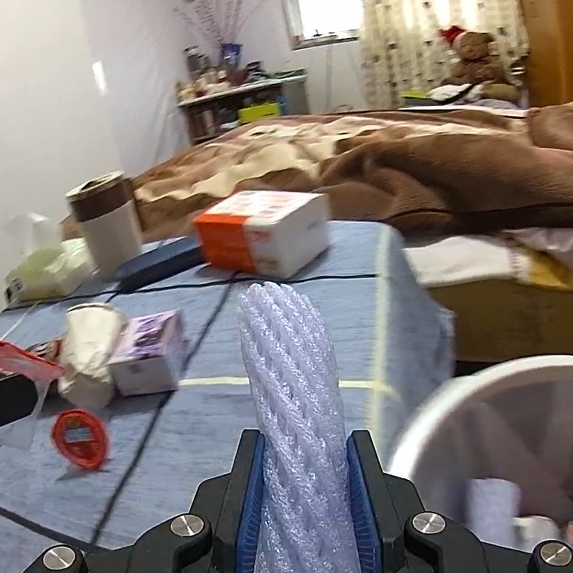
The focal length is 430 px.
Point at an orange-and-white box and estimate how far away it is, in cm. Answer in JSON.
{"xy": [261, 232], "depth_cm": 41.5}
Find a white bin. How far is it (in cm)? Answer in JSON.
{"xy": [567, 428], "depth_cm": 27.6}
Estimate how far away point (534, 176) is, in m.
0.564
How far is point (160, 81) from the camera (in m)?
2.098
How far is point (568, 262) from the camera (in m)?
0.557
